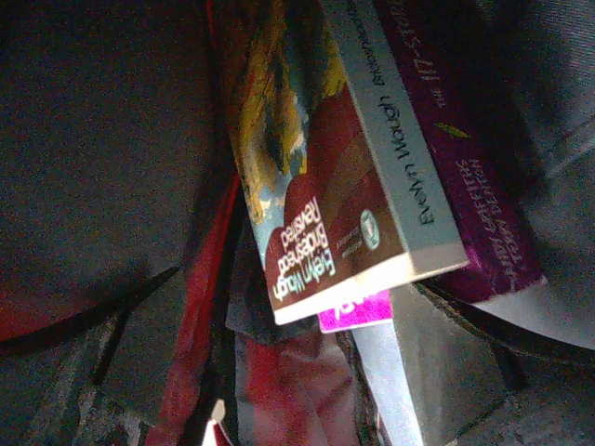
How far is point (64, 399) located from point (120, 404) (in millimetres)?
26

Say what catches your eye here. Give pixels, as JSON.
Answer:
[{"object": "paperbacks", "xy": [316, 214]}]

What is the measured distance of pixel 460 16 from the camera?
0.132m

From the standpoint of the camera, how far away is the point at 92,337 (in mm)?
79

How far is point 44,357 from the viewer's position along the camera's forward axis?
0.213ft

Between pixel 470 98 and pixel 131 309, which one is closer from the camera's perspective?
pixel 131 309

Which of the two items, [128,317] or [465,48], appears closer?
[128,317]

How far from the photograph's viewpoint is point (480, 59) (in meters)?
0.127

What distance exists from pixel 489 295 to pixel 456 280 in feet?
0.039

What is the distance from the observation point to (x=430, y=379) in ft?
0.353

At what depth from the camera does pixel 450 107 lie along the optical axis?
129 millimetres

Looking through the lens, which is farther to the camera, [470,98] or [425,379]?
[470,98]

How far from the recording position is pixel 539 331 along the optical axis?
12.3cm

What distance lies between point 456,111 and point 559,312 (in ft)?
0.247

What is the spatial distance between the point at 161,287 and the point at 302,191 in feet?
0.206

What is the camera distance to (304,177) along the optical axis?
141mm

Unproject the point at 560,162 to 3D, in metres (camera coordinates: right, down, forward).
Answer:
(0.079, -0.019, 0.109)

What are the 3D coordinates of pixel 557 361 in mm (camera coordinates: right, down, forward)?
(45, 24, 62)
